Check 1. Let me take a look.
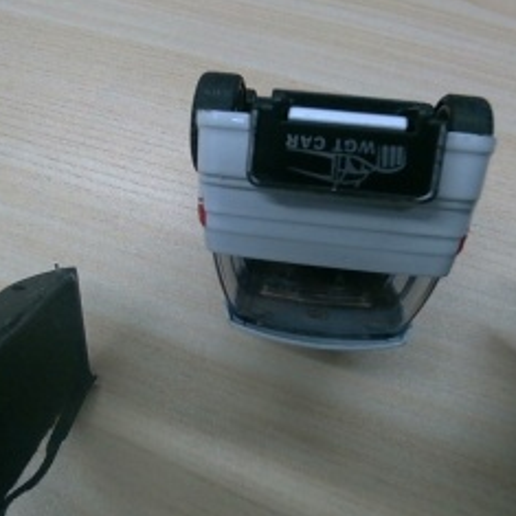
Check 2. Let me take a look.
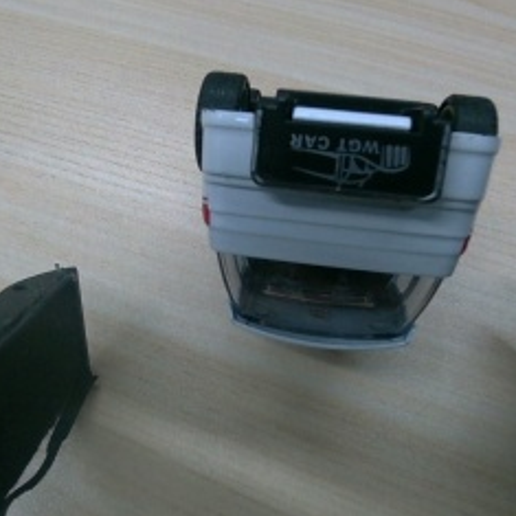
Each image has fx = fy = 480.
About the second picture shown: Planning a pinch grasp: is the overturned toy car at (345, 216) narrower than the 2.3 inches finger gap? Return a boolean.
True
